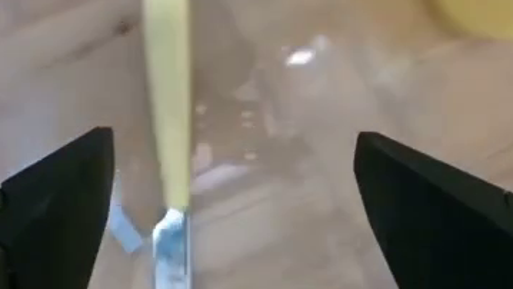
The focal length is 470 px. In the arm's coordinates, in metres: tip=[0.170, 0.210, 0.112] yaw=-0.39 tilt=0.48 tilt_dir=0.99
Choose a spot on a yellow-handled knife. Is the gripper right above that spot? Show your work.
Yellow-handled knife: at (166, 160)
Spot straight below the gripper: (193, 147)
Offset right in the picture ≈ -0.013 m
Offset up in the picture ≈ -0.006 m
Picture right, in the arm's axes = (cos(yaw), sin(yaw)) = (cos(-0.39), sin(-0.39)) = (0.925, -0.380)
Picture up, in the arm's axes = (-sin(yaw), cos(yaw)) = (0.380, 0.925)
Move = offset right × picture right + offset up × picture up = -0.013 × (0.925, -0.380) + (-0.006) × (0.380, 0.925) = (-0.014, -0.001) m
Goal = tip + move = (0.170, 0.210) + (-0.014, -0.001) = (0.156, 0.209) m
Distance to move = √((-0.014)² + (-0.001)²) = 0.014 m
Lined up (within 0.02 m)? 0.014 < 0.02, so yes
